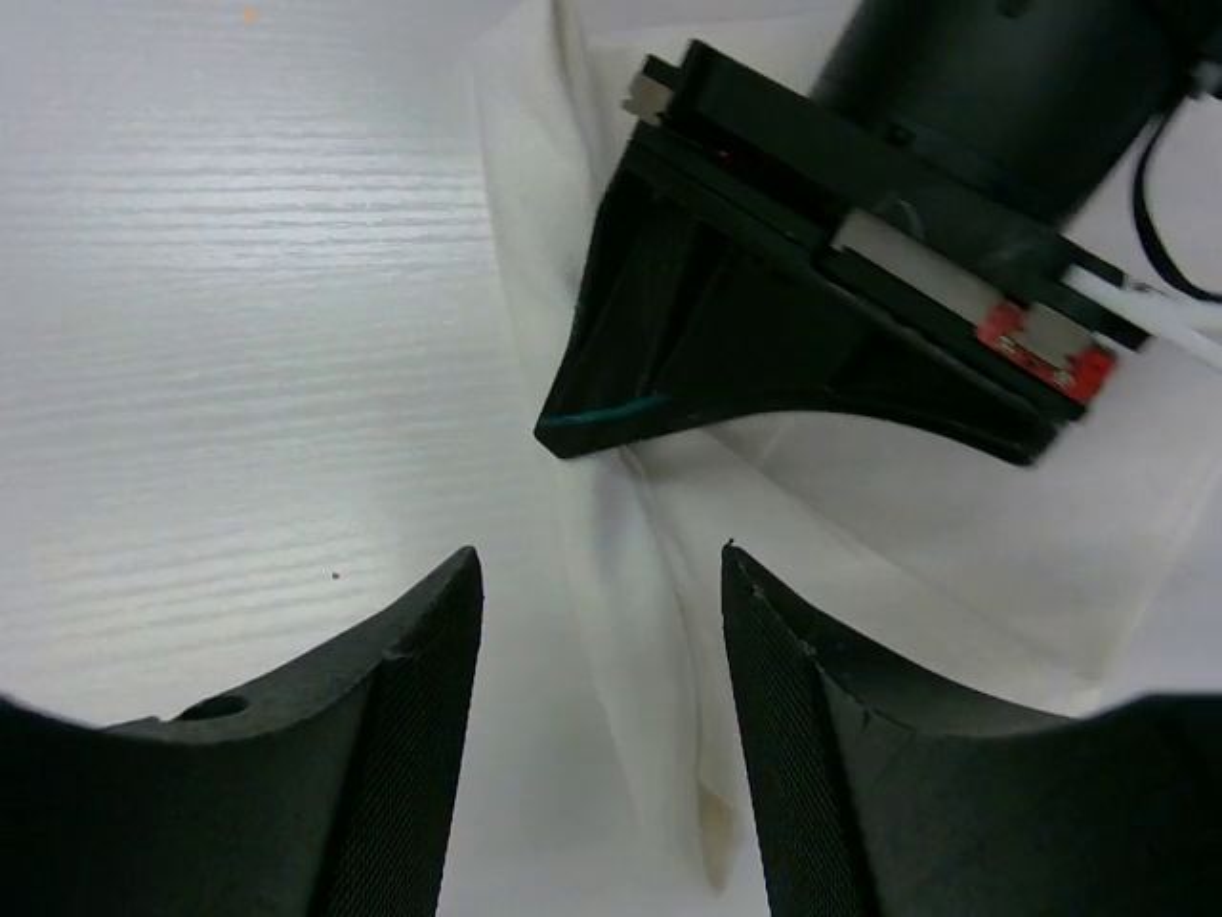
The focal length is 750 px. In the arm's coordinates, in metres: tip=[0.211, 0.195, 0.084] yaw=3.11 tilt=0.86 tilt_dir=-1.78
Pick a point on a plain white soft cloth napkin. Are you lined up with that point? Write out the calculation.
Plain white soft cloth napkin: at (1007, 577)
Where the gripper would land, going straight down: (550, 524)
Gap right in the image ~ 0.155 m
Gap up in the image ~ -0.023 m
Image right, in the arm's axes = (cos(yaw), sin(yaw)) = (cos(3.11), sin(3.11)) = (-1.000, 0.032)
Image up, in the arm's axes = (-sin(yaw), cos(yaw)) = (-0.032, -1.000)
Move = gap right * image right + gap up * image up = 0.155 * (-1.000, 0.032) + (-0.023) * (-0.032, -1.000) = (-0.154, 0.028) m
Goal = tip + move = (0.211, 0.195) + (-0.154, 0.028) = (0.057, 0.223) m
Length of the move = sqrt((-0.154)**2 + 0.028**2) = 0.157 m
Lined up (within 0.02 m)? 0.157 >= 0.02, so no
